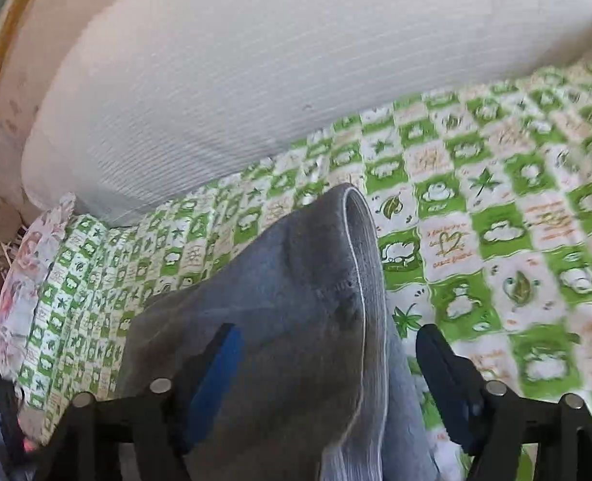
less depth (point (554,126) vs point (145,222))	point (554,126)
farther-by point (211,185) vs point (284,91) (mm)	77
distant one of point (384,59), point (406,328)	point (384,59)
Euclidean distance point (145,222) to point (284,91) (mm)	346
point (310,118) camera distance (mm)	412
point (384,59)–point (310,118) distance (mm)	139
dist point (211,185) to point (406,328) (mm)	388
